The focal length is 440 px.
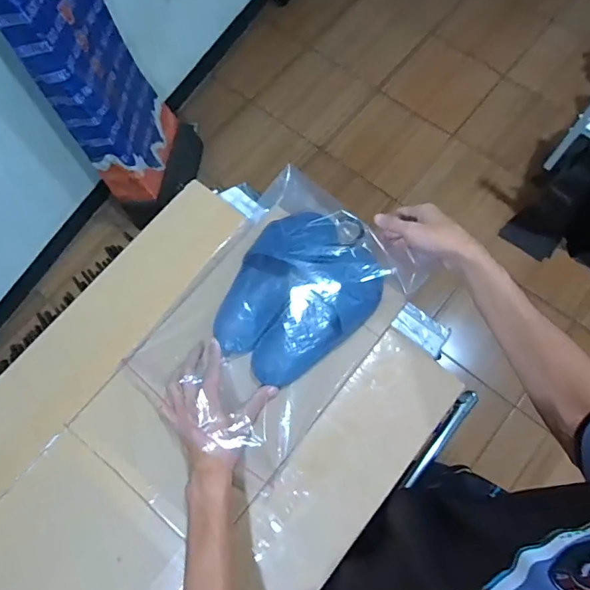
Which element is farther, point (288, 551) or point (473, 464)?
point (473, 464)

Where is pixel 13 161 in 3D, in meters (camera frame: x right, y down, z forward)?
(-0.964, -0.456, 1.532)

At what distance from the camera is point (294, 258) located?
584 millimetres

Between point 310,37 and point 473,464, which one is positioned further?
point 310,37

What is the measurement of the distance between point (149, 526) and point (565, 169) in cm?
155.5

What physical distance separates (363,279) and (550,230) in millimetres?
1371

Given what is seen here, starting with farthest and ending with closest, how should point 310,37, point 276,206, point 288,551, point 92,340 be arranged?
point 310,37 > point 276,206 > point 92,340 > point 288,551

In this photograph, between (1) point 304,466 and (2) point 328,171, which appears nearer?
(1) point 304,466

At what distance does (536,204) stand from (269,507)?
151.4cm

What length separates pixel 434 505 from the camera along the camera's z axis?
482mm

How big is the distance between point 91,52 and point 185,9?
24.85 inches

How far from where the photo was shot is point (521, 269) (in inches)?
65.99

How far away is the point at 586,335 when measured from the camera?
5.161 feet

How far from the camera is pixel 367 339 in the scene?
620 millimetres

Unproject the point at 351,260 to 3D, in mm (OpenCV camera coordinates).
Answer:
(77, -46, 596)

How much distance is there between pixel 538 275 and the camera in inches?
65.08

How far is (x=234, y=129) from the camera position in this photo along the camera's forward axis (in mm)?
1763

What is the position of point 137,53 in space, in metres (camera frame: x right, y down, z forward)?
(-0.571, -0.878, 1.632)

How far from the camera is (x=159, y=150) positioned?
1684 mm

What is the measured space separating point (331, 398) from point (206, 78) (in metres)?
1.832

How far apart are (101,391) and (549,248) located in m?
1.645

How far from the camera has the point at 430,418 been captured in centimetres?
58.6

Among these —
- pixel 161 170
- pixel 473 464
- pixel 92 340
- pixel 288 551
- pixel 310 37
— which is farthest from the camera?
pixel 310 37
